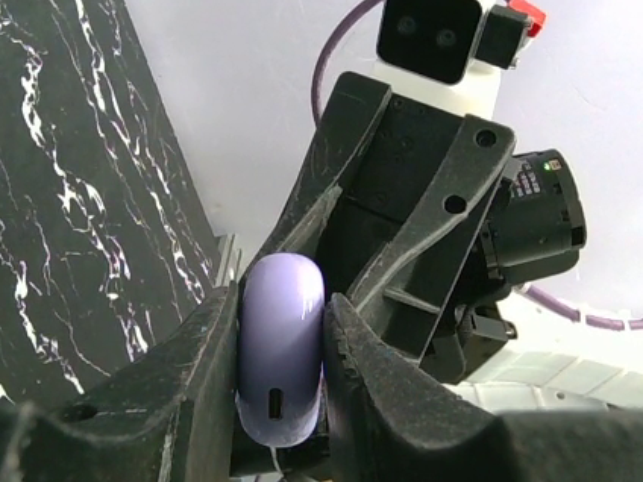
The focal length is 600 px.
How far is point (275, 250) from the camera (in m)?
0.186
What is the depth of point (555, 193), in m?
0.299
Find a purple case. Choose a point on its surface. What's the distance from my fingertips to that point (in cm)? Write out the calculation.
Where the fingertips would meet: at (279, 304), depth ~ 14.9 cm
Purple case: at (279, 346), depth ~ 13.5 cm
Ahead = object depth - fingertip depth = 13.5 - 14.9 = -1.4 cm
Right of the fingertips ~ 0.0 cm
Down from the fingertips ~ 0.8 cm
Straight-line distance = sqrt(ahead**2 + right**2 + down**2) = sqrt((-1.4)**2 + 0.0**2 + 0.8**2) = 1.6 cm
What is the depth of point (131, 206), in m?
0.473
